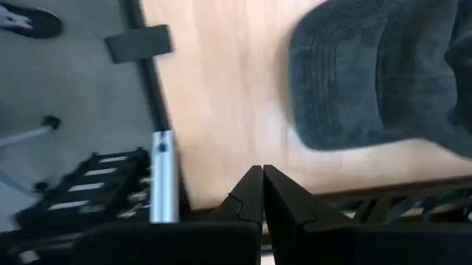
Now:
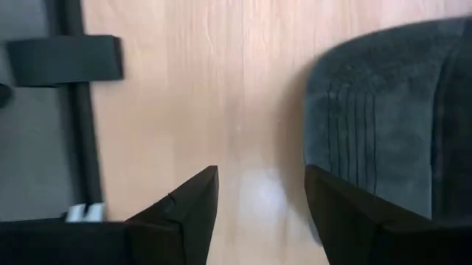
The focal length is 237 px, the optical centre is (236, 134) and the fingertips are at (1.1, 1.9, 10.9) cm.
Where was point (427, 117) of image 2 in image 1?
[373, 57]
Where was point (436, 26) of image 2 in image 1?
out of view
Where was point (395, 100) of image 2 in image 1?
[351, 47]
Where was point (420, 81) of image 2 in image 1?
[371, 30]
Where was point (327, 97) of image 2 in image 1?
[303, 49]
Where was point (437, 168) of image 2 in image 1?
[378, 92]
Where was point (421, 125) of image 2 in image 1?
[368, 63]
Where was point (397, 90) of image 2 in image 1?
[353, 39]
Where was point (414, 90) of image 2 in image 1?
[365, 38]
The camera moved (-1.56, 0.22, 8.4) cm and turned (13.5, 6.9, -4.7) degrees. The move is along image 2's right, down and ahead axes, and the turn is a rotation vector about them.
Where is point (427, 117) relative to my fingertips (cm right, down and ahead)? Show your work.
Same point in image 1: (373, 57)
Lens distortion: small
With the camera's turn undone = (373, 57) rotated by (-13.5, -6.9, 4.7) degrees = (336, 127)
Shift in x = 336 − 427 = -91 px
Pixels from centre = 336 − 236 = 100 px
Depth = (focal length × move right − pixels from centre × move ahead) / shift = (237 × (-1.56) − 100 × 8.4) / (-91) = (-369.72 − 840) / (-91) = -1209.72 / (-91) = 13.3 cm
Right of the camera = (x − centre x) × depth / focal length = (427 − 236) × 13.3 / 237 = 10.7 cm
Down from the camera = (y − centre y) × depth / focal length = (117 − 134) × 13.3 / 237 = -1.0 cm
Offset = (right, down, depth) − fingertips = (10.7, -1.0, 13.3) − (1.1, 1.9, 10.9) = (9.6, -2.9, 2.4) cm
Between the fingers? no
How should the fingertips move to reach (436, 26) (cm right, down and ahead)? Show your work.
Same point in image 1: out of view, so can't triangulate
Depth by eye ≈ 14.5 cm
Right of the camera ≈ 12.4 cm
Down from the camera ≈ -6.7 cm
Offset = (right, down, depth) − fingertips = (12.4, -6.7, 14.5) − (1.1, 1.9, 10.9) = (11.3, -8.6, 3.6) cm
Between the fingers? no
